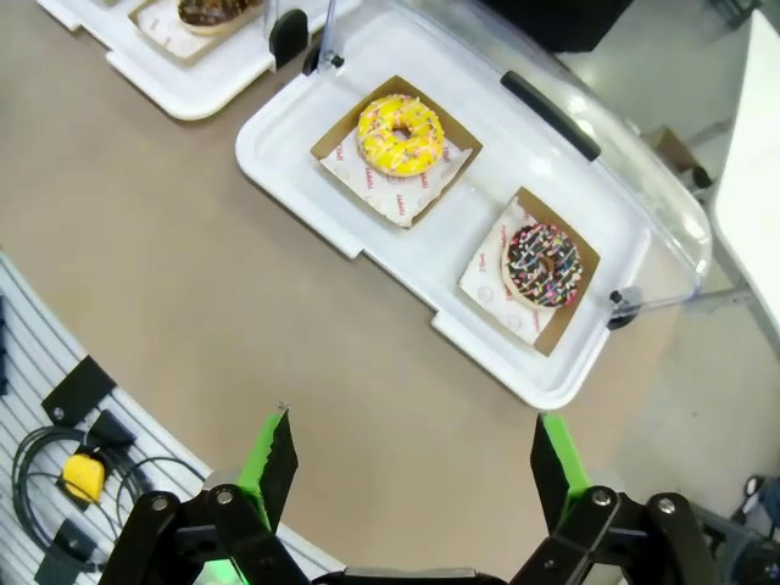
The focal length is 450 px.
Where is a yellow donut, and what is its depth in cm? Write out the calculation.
Position in the image: (399, 157)
Opposite edges: (357, 135), (443, 135)
Size in the image = 443 - 357 = 86 px
True size ≈ 9.1 cm
Distance from the camera = focal length · true size / size in the image = 450 · 9.1 / 86 = 47.6 cm
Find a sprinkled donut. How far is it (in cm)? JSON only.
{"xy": [540, 262], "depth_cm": 46.3}
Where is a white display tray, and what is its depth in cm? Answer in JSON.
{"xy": [394, 42], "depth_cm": 49.4}
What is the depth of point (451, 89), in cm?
50.1
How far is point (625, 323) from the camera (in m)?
0.460
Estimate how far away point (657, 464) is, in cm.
146.4
